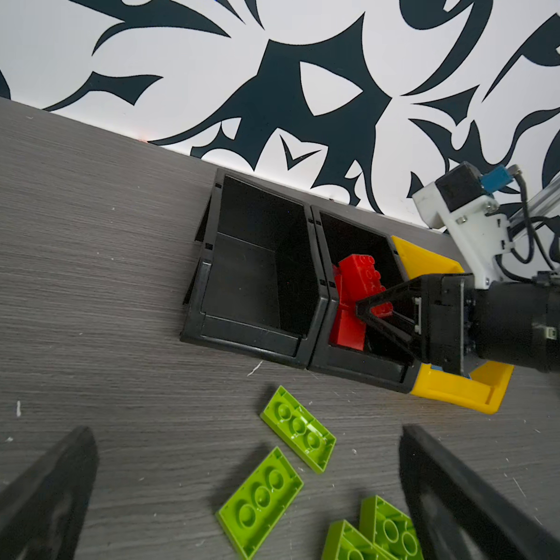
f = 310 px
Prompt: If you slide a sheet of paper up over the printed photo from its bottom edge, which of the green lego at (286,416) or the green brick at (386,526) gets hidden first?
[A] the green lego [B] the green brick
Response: B

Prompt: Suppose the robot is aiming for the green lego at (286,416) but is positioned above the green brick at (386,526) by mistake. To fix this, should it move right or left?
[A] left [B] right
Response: A

